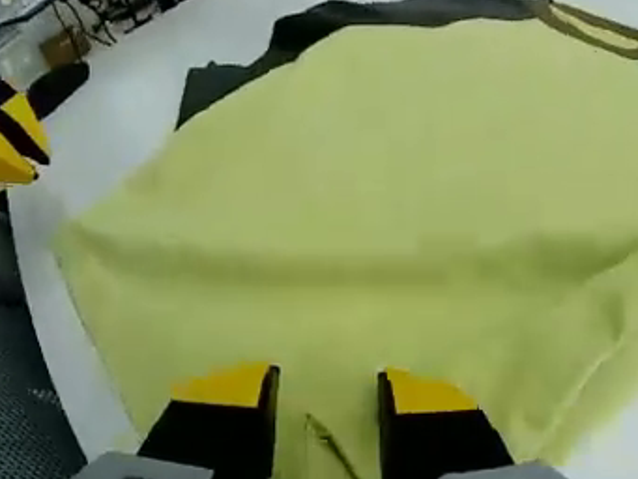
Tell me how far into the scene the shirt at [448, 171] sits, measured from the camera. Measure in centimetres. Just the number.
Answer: 18.1
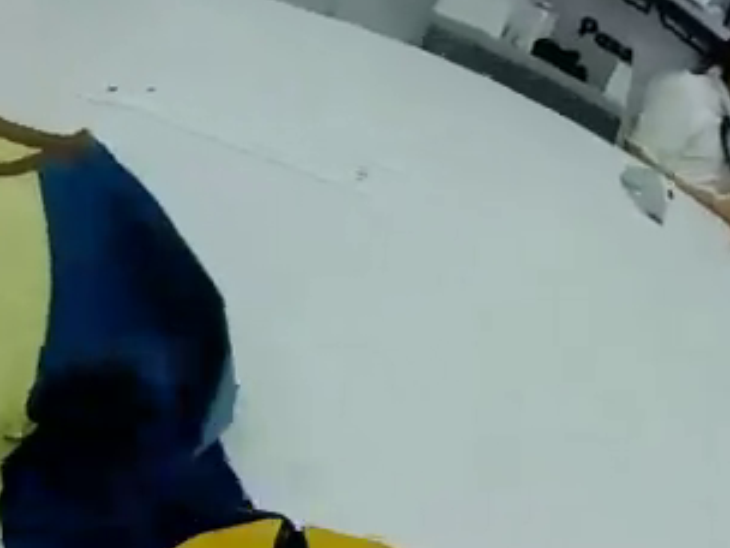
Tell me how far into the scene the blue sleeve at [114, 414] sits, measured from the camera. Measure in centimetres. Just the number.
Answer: 16.4
